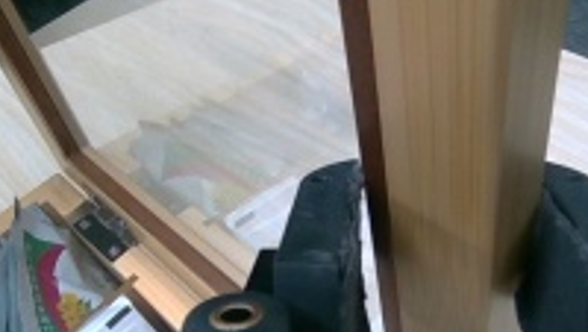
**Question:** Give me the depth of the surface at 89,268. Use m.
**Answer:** 0.288 meters

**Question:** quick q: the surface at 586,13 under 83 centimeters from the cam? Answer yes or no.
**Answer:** No

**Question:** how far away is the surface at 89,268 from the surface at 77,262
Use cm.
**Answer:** 0.5 centimeters

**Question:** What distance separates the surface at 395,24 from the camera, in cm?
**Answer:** 6.8 centimeters

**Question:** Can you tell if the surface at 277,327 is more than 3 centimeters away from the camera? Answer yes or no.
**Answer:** Yes

